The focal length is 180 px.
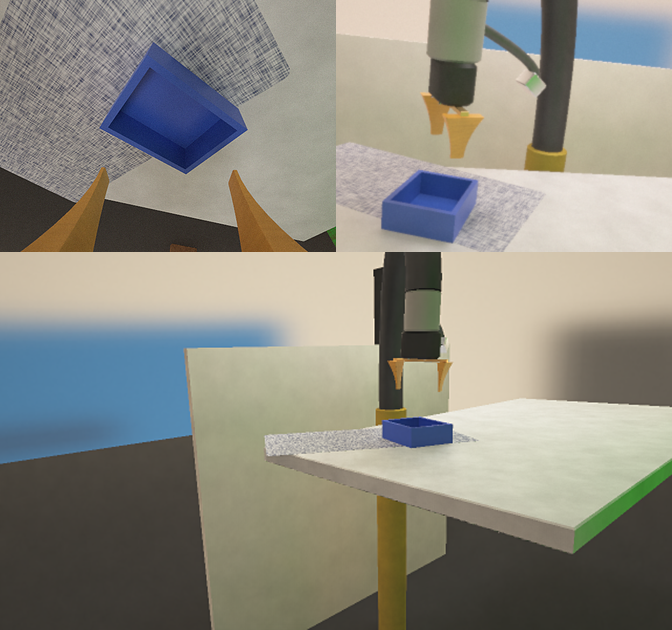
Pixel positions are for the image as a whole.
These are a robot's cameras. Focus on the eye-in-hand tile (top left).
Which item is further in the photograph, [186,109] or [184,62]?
[186,109]

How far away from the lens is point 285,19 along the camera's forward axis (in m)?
0.15

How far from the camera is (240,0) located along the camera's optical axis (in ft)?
0.48

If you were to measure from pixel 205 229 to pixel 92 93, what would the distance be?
2.28 meters

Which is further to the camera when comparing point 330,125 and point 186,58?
point 330,125

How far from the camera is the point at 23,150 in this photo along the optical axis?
28.2cm

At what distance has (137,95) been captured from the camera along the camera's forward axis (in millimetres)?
205

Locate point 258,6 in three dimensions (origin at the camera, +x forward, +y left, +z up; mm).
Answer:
(150, -75, 98)

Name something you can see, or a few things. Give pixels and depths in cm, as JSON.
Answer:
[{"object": "tray", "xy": [172, 113], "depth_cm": 21.7}]

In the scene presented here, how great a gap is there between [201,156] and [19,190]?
2.27 meters

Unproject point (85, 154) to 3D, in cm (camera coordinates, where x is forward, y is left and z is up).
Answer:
(27.9, 12.7, -4.4)

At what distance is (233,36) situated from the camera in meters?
0.16

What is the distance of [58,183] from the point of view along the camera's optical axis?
33.3 cm

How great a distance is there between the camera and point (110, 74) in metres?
0.20

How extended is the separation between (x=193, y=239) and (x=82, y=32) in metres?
2.63

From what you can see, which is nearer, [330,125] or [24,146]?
[330,125]

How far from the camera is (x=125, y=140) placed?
200 mm

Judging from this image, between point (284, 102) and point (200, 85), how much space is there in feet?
0.33
